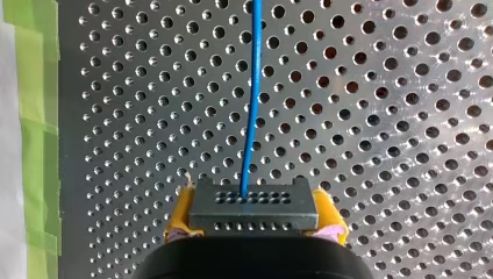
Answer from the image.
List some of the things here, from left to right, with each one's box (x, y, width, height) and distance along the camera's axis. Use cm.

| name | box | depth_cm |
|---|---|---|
| white paper sheet | [0, 0, 27, 279] | 39.8 |
| green tape | [3, 0, 59, 279] | 28.3 |

